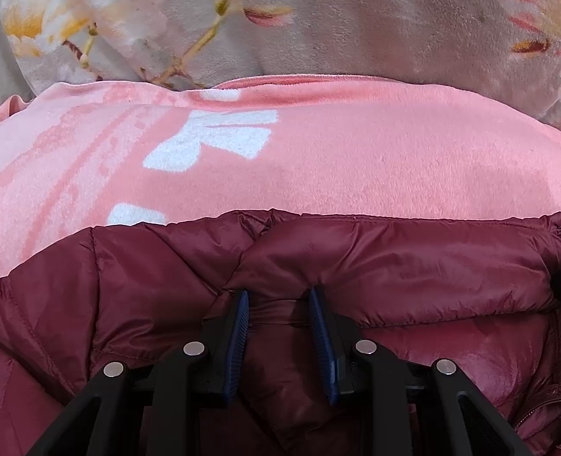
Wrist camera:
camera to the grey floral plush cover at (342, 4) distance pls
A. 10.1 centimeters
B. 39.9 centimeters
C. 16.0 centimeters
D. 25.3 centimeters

C

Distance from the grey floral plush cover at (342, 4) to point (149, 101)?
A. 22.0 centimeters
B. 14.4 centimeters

A

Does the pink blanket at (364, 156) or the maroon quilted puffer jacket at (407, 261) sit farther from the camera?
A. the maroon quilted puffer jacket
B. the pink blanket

B

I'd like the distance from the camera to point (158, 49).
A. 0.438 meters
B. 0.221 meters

B

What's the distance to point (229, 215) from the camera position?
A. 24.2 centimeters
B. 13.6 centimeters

B

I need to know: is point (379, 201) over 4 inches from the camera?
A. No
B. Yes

B

